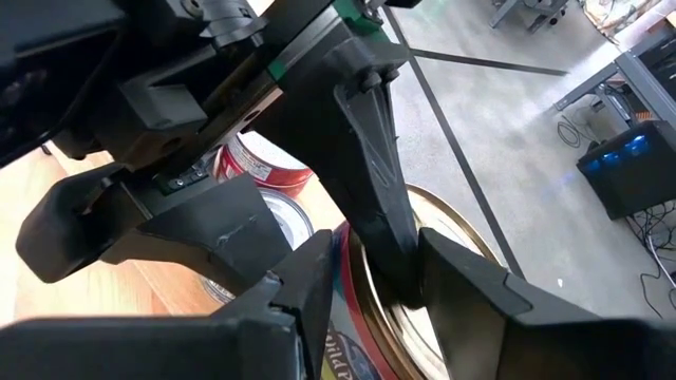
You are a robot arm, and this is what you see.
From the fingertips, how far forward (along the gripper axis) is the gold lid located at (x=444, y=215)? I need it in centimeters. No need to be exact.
4
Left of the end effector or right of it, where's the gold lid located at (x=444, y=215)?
right
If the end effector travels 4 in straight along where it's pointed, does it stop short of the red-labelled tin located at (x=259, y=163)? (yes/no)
Yes.
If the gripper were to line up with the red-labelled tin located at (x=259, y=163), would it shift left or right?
left
